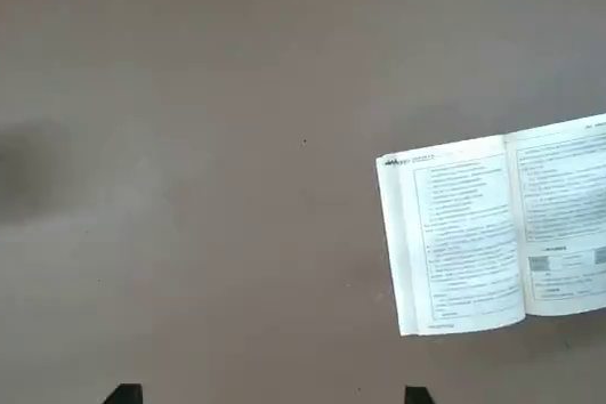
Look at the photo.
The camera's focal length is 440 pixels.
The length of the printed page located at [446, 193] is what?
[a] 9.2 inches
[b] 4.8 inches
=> a
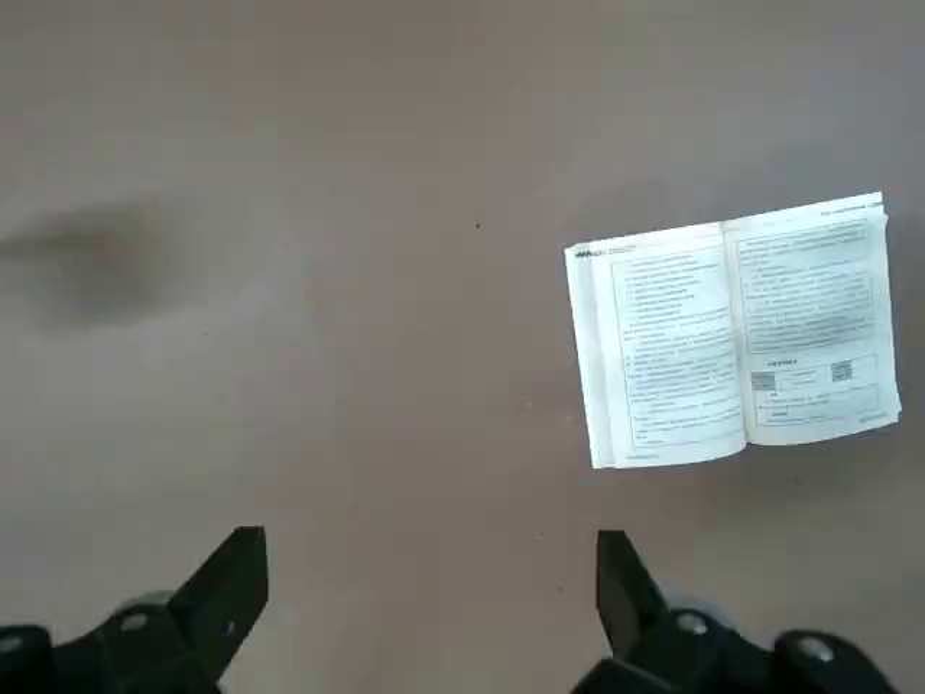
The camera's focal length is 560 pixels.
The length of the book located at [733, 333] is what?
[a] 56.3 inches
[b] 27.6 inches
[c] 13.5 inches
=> c
